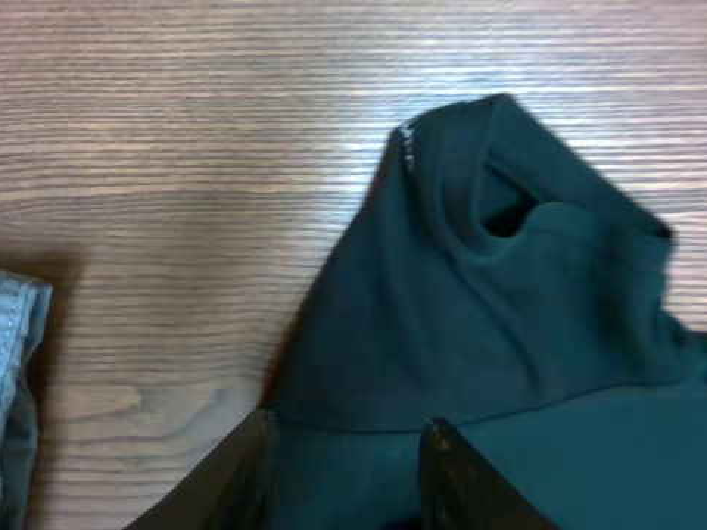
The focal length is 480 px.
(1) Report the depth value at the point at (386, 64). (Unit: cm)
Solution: About 20.6 cm.
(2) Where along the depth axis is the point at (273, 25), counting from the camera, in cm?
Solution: I'd estimate 20.3 cm.
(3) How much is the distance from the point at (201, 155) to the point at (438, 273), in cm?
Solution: Looks like 11.6 cm.
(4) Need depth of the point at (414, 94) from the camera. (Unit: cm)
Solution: It's roughly 20.8 cm from the lens.
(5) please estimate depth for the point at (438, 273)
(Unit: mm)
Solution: Depth: 210 mm.
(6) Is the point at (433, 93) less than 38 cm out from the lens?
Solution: Yes
